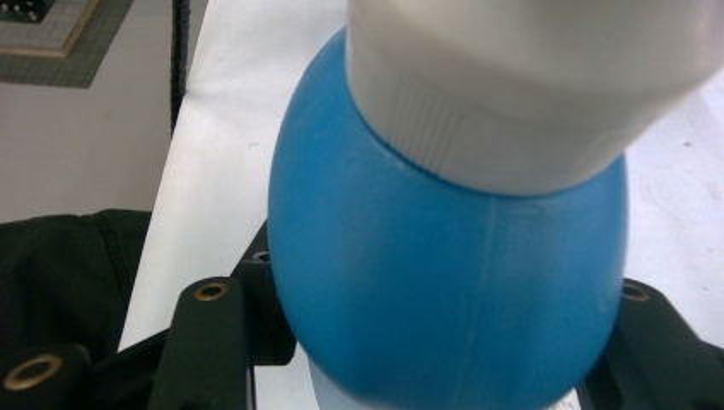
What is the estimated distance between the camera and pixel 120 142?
3.405 feet

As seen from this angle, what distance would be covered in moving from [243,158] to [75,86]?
1198 millimetres

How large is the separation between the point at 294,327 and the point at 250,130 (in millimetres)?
242

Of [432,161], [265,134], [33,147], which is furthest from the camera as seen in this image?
[33,147]

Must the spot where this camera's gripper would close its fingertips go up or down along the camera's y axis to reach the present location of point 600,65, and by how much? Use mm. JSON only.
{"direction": "up", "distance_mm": 21}

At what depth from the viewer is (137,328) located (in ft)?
0.698

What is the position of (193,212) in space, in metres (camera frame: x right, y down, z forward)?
(-0.113, 0.005, 0.249)

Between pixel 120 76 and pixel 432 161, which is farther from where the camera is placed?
pixel 120 76

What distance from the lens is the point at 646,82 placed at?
0.128ft

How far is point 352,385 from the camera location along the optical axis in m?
0.061

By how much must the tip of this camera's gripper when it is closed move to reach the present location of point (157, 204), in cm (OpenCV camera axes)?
(-14.7, -0.7, 13.9)

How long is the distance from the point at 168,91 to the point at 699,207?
1.250 m

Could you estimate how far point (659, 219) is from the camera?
26.5 centimetres

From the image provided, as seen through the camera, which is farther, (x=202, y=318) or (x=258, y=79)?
(x=258, y=79)

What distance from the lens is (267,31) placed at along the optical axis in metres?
0.336

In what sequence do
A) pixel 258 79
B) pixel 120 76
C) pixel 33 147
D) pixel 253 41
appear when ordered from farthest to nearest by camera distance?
pixel 120 76
pixel 33 147
pixel 253 41
pixel 258 79

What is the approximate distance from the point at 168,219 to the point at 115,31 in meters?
1.353

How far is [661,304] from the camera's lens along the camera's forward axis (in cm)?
7.2

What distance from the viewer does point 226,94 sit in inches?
11.77

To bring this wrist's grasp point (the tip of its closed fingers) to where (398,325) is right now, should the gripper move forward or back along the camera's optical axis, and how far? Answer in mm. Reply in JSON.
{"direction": "back", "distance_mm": 56}

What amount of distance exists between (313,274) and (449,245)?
0.074 ft

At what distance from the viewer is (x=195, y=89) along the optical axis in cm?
30.0

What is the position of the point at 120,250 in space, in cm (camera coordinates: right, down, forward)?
(-21.9, 4.2, 33.5)

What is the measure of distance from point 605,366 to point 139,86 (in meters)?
1.351

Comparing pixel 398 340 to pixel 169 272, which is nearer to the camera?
pixel 398 340

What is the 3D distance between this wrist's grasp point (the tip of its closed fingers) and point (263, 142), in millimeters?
193

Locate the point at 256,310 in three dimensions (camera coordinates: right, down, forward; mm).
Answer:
(-22, 22, 77)
